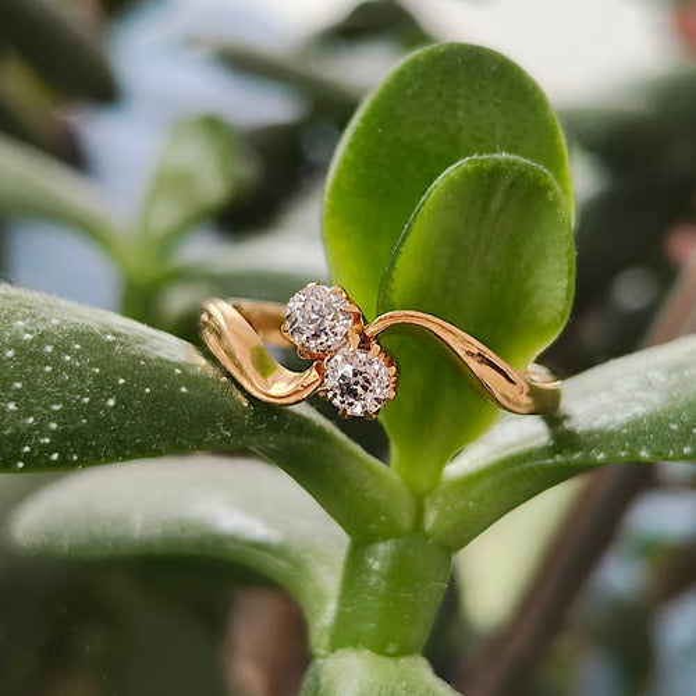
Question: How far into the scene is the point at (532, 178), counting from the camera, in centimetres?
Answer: 7.2 cm

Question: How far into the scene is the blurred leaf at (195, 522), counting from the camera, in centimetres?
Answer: 8.8 cm

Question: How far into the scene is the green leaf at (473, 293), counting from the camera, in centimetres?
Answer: 7.6 cm

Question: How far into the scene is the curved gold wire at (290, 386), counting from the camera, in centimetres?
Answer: 7.6 cm

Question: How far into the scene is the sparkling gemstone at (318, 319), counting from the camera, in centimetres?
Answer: 8.2 cm

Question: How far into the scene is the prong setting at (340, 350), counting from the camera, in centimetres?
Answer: 8.2 cm

